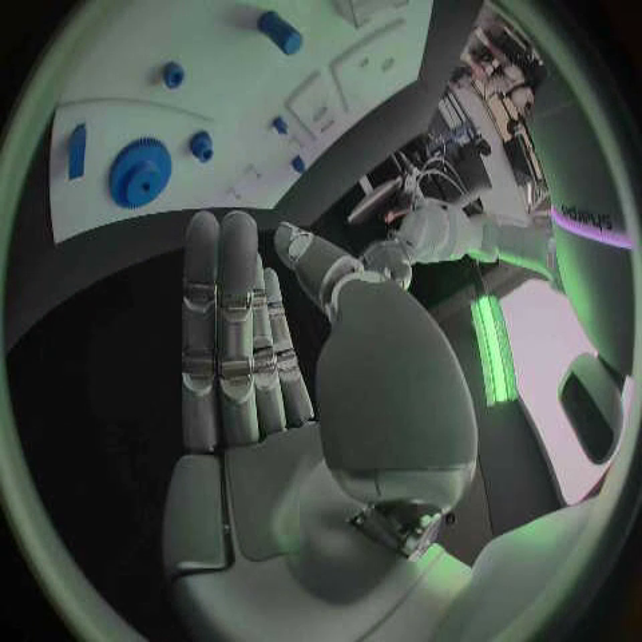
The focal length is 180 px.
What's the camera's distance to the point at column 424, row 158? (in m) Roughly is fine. 0.57 m
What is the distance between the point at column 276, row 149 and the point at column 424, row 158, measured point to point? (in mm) 722 mm
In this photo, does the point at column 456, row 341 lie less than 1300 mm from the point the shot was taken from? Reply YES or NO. NO
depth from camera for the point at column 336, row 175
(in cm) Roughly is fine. 46 cm
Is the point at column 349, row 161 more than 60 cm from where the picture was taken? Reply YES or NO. NO
